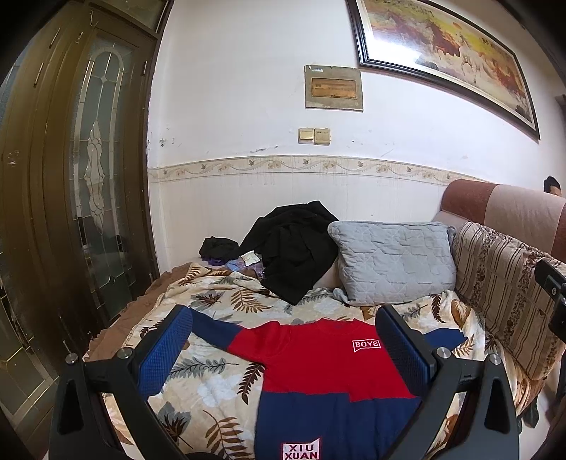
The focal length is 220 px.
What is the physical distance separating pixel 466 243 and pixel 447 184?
54.1 cm

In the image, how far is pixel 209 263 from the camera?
43.65 inches

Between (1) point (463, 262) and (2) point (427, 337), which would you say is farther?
(1) point (463, 262)

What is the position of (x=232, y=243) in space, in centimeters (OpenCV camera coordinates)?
(-28.8, -0.4, 123.5)

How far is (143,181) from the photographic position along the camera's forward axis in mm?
1111

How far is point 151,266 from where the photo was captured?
1.270 metres

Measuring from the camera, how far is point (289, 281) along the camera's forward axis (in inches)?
34.35

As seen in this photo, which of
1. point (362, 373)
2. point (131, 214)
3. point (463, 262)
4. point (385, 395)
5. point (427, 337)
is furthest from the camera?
point (131, 214)

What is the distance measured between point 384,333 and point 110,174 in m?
1.298

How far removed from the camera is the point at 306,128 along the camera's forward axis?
1.058 metres

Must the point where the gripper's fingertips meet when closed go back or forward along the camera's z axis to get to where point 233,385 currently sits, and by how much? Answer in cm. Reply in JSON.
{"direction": "forward", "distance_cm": 29.9}

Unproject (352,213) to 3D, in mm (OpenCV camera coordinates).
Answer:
(386, -171, 1159)

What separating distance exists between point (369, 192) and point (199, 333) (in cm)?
106.0

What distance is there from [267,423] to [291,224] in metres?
0.860

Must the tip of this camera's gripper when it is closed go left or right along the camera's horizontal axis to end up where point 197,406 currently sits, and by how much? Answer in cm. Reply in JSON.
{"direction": "left", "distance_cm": 18.7}

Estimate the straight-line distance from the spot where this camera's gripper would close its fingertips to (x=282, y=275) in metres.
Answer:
0.764

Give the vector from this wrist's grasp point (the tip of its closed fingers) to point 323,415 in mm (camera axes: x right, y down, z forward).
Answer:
(87, 327, 218)

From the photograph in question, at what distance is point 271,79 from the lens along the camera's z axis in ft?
3.227

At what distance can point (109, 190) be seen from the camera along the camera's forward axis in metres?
0.857

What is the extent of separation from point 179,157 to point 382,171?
1.218m

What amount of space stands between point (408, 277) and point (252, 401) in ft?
2.358

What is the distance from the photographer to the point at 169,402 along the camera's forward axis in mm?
346

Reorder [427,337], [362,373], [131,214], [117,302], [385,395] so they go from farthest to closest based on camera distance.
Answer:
1. [131,214]
2. [117,302]
3. [427,337]
4. [362,373]
5. [385,395]

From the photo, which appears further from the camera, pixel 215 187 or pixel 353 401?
pixel 215 187

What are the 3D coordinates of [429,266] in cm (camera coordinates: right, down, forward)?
(63.3, 9.7, 77.9)

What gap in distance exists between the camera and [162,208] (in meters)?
1.296

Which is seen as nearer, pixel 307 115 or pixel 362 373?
pixel 362 373
